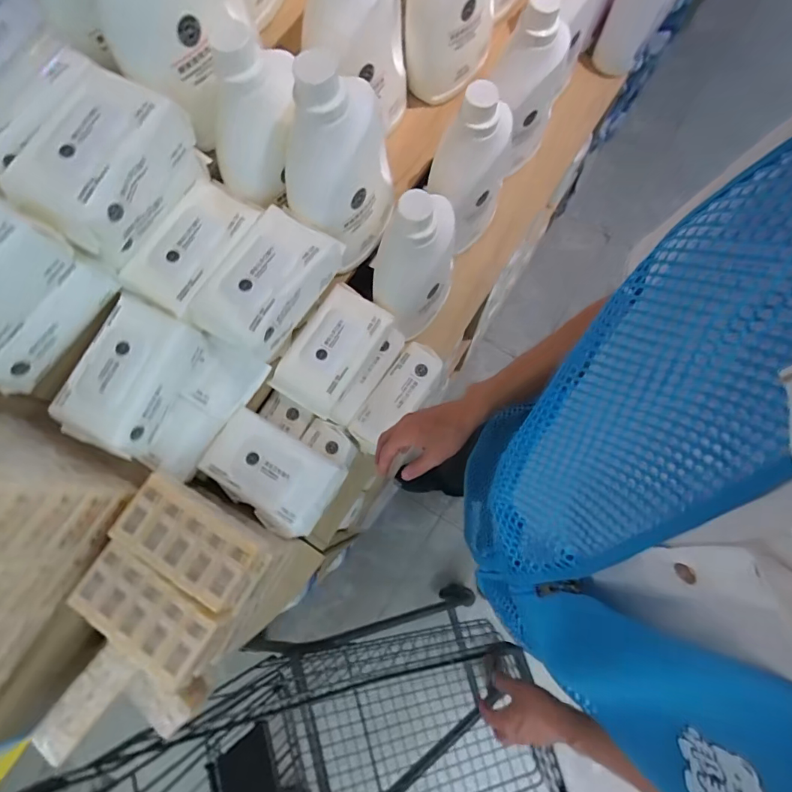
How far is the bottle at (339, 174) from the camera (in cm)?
62.2
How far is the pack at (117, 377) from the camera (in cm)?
61.6
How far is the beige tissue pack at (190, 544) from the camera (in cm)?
58.8
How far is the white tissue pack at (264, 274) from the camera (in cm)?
61.4
